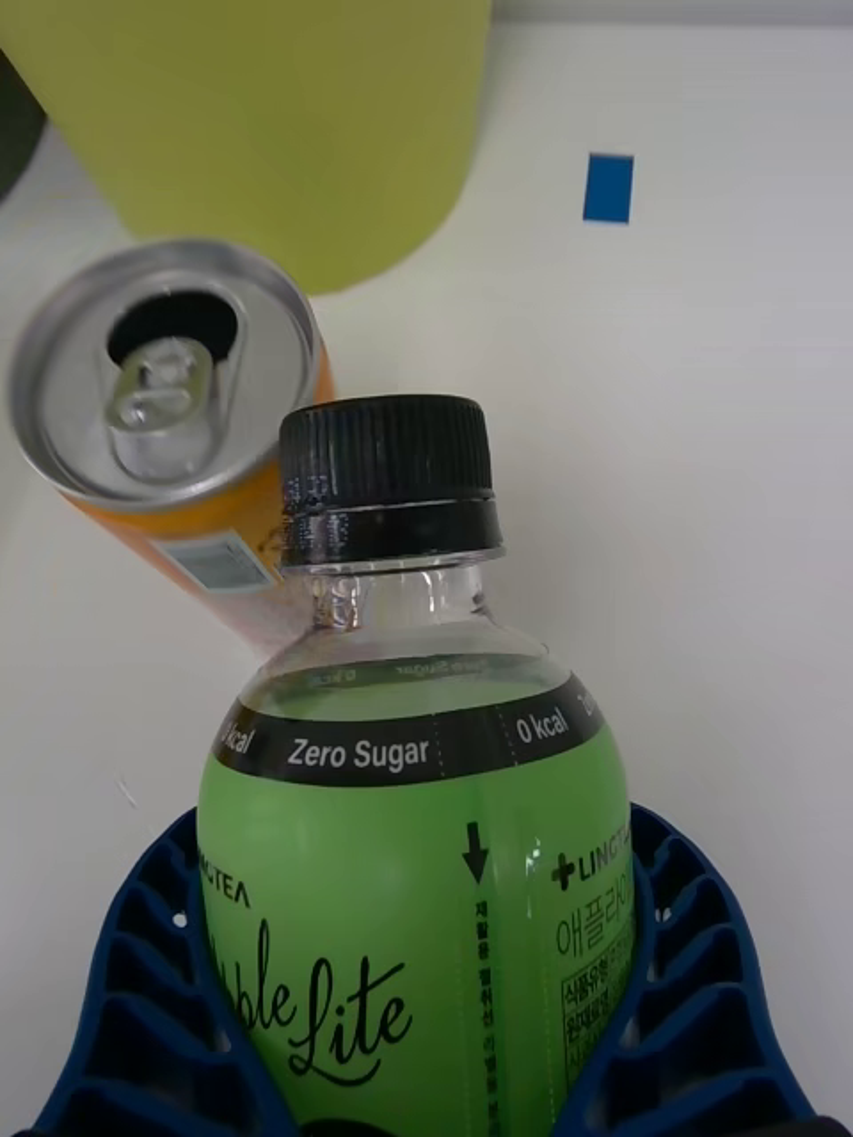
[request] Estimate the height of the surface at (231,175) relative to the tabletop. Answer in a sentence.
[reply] Its height is 5 cm.
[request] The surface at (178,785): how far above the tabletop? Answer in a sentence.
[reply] It's 0 cm up.
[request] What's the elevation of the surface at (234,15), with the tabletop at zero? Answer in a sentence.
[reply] Its height is 10 cm.
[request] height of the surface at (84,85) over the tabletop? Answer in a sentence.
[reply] Its height is 8 cm.
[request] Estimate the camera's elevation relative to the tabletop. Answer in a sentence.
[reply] The camera is at 22 cm.
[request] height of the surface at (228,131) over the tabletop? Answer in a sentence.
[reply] It's 7 cm up.
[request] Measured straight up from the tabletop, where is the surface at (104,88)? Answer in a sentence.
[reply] Its height is 8 cm.
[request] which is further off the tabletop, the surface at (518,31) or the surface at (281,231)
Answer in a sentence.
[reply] It's the surface at (281,231).
